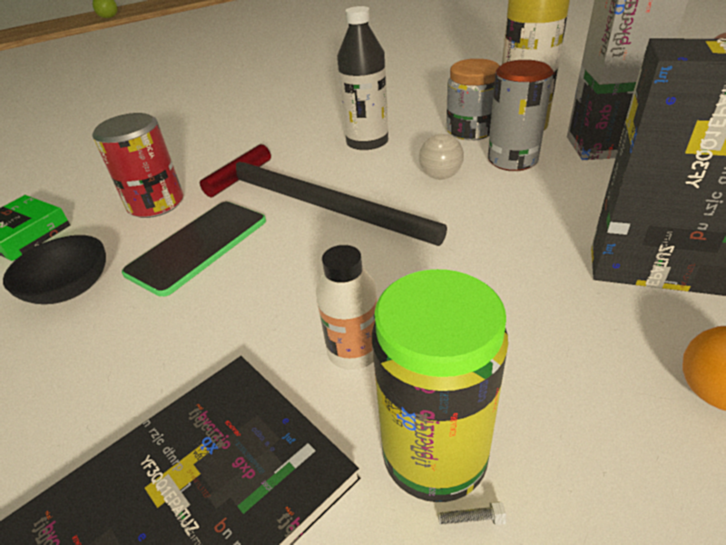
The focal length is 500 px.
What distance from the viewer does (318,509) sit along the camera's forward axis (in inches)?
12.95

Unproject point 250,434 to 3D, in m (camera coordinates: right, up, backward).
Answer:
(-0.083, -0.119, -0.369)

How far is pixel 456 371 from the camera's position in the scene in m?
0.246

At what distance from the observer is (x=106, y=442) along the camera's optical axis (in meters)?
0.390

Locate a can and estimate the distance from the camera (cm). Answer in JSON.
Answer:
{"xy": [139, 163], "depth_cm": 58.3}

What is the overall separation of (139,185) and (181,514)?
1.330ft

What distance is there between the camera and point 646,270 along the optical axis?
46.1 centimetres

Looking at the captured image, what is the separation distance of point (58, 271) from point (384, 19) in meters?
1.013

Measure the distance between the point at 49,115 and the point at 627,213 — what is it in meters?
0.977

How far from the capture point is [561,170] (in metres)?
0.644

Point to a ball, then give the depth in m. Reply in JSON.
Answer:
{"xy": [441, 156], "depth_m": 0.609}

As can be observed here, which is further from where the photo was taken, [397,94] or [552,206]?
[397,94]

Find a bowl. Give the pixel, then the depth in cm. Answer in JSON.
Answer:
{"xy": [56, 270], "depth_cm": 55.4}

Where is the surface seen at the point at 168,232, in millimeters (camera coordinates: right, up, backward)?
(-236, 49, -605)

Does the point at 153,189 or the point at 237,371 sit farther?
the point at 153,189

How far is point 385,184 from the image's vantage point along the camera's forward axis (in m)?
0.650

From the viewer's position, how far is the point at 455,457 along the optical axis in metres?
0.294

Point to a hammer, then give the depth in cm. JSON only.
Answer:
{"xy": [319, 196], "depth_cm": 60.1}

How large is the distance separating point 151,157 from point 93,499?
387 mm

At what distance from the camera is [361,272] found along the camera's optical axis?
0.382 m

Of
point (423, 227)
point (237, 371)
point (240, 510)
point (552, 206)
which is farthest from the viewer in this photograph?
point (552, 206)
